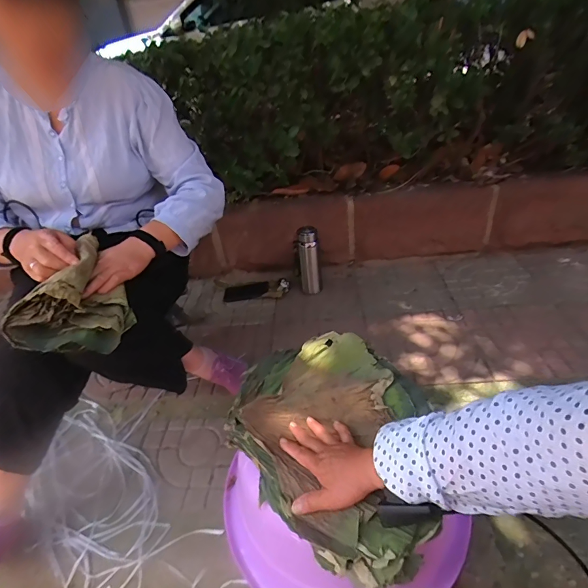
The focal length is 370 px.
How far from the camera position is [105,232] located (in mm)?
823

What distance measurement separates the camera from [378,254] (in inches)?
55.83

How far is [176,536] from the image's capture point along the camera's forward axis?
742 millimetres

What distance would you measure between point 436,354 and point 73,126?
1019 mm

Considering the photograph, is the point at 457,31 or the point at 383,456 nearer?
the point at 383,456

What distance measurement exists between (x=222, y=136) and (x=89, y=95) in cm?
46.7

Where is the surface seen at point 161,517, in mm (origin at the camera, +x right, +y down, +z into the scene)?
(-276, 464, 776)

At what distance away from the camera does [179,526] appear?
754mm

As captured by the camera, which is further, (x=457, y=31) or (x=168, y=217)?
(x=457, y=31)

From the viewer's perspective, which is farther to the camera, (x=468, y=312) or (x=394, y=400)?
(x=468, y=312)

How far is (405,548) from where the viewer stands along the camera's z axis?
484 millimetres

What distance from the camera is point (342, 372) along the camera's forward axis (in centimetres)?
74.0

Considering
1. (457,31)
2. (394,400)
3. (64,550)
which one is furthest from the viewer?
(457,31)

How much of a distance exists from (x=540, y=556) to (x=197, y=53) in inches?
52.49

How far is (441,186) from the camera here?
4.256ft

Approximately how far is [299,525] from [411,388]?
11.93 inches

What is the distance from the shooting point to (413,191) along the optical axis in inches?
51.63

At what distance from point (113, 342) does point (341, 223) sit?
961mm

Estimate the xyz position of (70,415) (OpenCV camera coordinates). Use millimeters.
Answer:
(-598, 326, 1002)

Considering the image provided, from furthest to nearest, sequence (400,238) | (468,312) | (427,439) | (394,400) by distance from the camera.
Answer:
(400,238) > (468,312) > (394,400) > (427,439)

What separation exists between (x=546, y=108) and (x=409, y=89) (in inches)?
22.26

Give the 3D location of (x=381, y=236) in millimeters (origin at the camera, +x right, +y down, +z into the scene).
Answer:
(318, -209, 1365)

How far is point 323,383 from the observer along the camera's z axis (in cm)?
72.9
